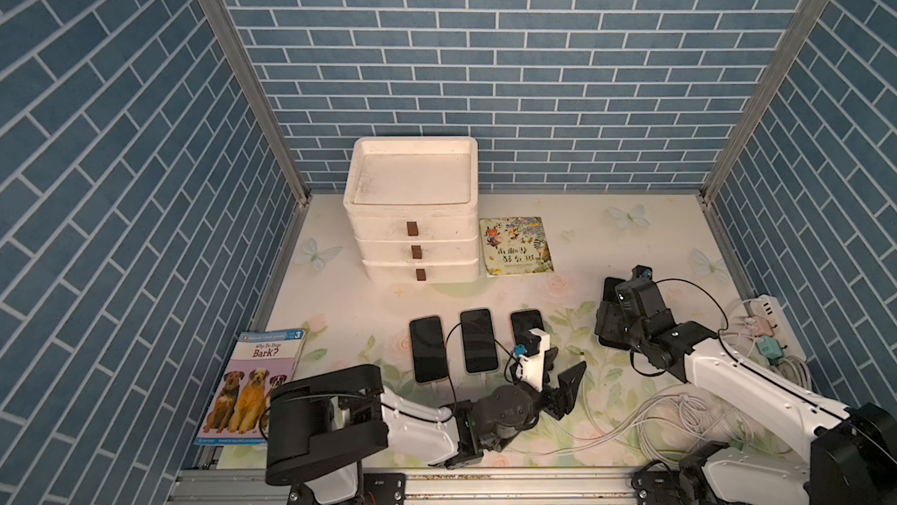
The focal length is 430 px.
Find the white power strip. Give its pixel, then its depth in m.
(768, 308), 0.978 m
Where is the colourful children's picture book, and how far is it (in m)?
(514, 246), 1.107 m
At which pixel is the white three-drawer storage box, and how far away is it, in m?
(411, 205), 0.864 m
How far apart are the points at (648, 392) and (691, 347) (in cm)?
32.8
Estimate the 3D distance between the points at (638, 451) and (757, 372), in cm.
36.6
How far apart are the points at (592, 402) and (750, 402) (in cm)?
39.2
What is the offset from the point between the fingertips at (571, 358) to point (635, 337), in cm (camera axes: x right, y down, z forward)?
9.6, -5.1, -5.3
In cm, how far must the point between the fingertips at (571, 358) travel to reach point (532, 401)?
12.3
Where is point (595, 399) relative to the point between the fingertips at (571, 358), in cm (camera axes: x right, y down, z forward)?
6.9, 11.3, 10.2
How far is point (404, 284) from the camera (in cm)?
102.6
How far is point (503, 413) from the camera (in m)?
0.586
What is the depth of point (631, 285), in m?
0.706
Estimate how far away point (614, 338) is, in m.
0.796
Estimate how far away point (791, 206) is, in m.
0.942
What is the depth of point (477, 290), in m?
1.027
